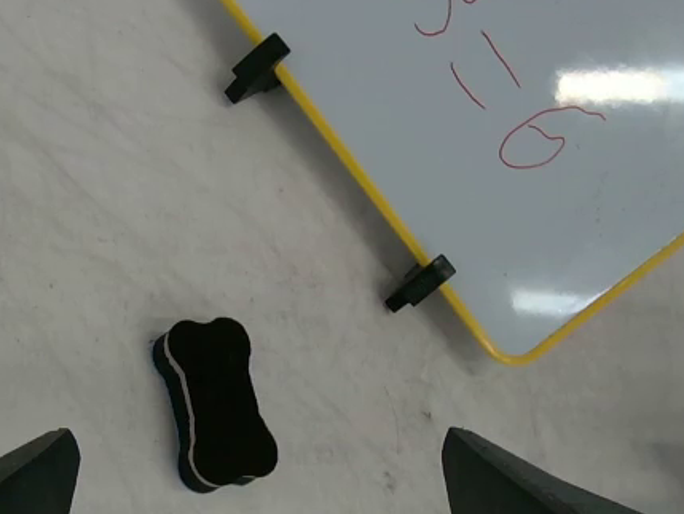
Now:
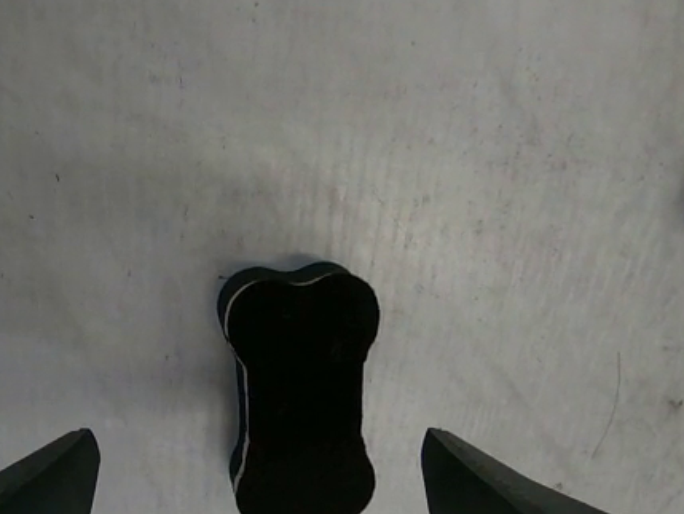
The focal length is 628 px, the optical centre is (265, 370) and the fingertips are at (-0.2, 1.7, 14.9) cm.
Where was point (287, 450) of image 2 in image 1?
[219, 424]
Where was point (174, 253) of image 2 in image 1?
[122, 328]
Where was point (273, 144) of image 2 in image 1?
[167, 272]
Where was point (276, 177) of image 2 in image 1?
[172, 288]
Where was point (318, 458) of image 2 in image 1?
[238, 429]
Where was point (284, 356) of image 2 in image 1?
[204, 363]
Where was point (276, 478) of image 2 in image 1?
[216, 441]
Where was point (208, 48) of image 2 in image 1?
[126, 228]
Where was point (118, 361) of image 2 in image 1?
[94, 395]
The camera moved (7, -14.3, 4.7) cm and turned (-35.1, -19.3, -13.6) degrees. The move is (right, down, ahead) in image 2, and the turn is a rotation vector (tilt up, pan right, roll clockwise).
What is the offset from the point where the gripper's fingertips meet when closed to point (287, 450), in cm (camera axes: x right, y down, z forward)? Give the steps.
In image 1: (219, 424)
Lens distortion: small
Corrected for the turn = (219, 424) rotated by (35.1, 19.3, 13.6) degrees = (490, 13)
Disparity in y = 13 - 450 = -437 px
Pixels from centre = 13 - 370 = -357 px
Depth = (focal length * move down - pixels from centre * move ahead) / disparity = (628 * (-14.3) - (-357) * 4.7) / (-437) = (-8980.4 - (-1677.9)) / (-437) = -7302.5 / (-437) = 16.7 cm
Right of the camera = (x - centre x) * depth / focal length = (287 - 265) * 16.7 / 628 = 0.6 cm
Down from the camera = (y - centre y) * depth / focal length = (450 - 370) * 16.7 / 628 = 2.1 cm
Offset = (right, down, depth) - fingertips = (0.6, 2.1, 16.7) - (-0.2, 1.7, 14.9) = (0.8, 0.4, 1.8) cm
Between the fingers? maybe
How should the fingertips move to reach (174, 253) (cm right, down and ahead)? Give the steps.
In image 1: (122, 328)
Lens distortion: small
Corrected for the turn = (122, 328) rotated by (35.1, 19.3, 13.6) degrees = (406, -149)
Disparity in y = -149 - 253 = -402 px
Pixels from centre = -149 - 370 = -519 px
Depth = (focal length * move down - pixels from centre * move ahead) / disparity = (628 * (-14.3) - (-519) * 4.7) / (-402) = (-8980.4 - (-2439.3)) / (-402) = -6541.1 / (-402) = 16.3 cm
Right of the camera = (x - centre x) * depth / focal length = (174 - 265) * 16.3 / 628 = -2.4 cm
Down from the camera = (y - centre y) * depth / focal length = (253 - 370) * 16.3 / 628 = -3.0 cm
Offset = (right, down, depth) - fingertips = (-2.4, -3.0, 16.3) - (-0.2, 1.7, 14.9) = (-2.2, -4.7, 1.4) cm
Between the fingers? no
